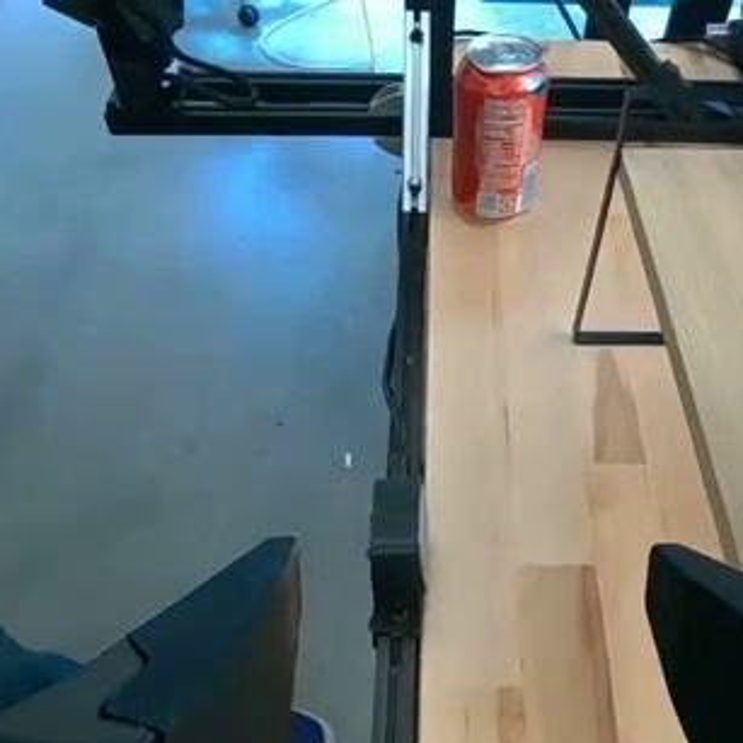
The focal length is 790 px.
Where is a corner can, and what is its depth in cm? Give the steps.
Position in the image: (499, 127)
Edges: (454, 125), (543, 131)
Apparent size = sqrt((543 - 454)**2 + (131 - 125)**2) = 89 px
Real size ~ 6.4 cm
Distance from the camera = focal length * real size / apparent size = 790 * 6.4 / 89 = 56.8 cm
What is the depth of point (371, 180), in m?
2.130
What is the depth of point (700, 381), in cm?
31.9
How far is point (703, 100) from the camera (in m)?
0.664
